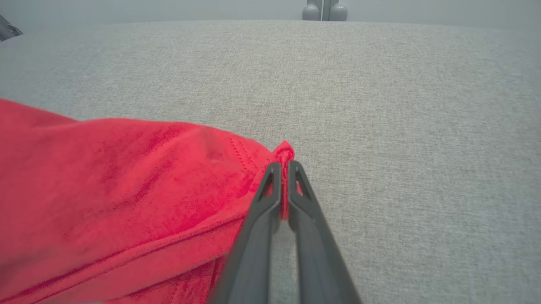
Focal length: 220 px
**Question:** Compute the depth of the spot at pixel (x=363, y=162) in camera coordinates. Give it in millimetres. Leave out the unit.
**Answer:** 163

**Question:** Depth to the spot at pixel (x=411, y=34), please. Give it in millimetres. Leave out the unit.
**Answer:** 243

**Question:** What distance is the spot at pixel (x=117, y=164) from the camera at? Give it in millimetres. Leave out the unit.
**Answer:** 149

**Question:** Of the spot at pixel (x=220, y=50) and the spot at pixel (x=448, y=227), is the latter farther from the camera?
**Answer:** nope

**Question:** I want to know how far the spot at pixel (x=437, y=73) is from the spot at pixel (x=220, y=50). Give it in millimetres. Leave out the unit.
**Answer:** 228

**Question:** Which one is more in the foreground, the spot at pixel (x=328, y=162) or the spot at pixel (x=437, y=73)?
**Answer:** spot at pixel (x=328, y=162)

